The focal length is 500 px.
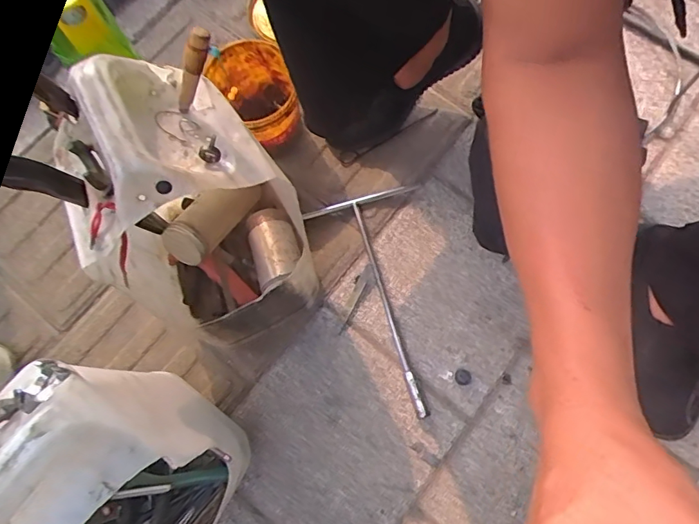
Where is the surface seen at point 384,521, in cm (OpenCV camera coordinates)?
(4.3, 32.0, 62.0)

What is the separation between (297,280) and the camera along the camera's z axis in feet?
1.829

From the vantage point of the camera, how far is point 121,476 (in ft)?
1.183

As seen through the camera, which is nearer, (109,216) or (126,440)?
(126,440)

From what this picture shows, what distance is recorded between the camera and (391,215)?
28.54 inches

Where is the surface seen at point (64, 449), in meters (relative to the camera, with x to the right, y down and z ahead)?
(-0.185, 0.122, 0.326)

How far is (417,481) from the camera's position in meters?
0.632

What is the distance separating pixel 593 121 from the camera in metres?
0.301

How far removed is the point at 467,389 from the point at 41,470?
49.0 centimetres

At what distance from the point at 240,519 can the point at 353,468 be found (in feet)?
0.494

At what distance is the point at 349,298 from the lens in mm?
687

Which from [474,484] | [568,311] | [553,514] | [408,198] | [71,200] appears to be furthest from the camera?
[408,198]

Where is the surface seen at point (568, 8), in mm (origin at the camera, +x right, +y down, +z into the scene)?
(123, -143, 285)

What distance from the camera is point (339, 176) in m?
0.738

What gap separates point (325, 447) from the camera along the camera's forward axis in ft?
2.110

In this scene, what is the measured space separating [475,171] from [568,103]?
359 millimetres

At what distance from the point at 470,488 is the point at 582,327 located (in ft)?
1.410

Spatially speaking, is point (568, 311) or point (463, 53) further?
point (463, 53)

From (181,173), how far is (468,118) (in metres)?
0.497

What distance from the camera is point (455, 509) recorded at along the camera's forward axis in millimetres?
623

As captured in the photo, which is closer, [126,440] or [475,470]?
[126,440]

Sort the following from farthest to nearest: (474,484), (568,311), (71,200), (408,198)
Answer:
(408,198), (474,484), (71,200), (568,311)

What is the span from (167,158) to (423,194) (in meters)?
0.396
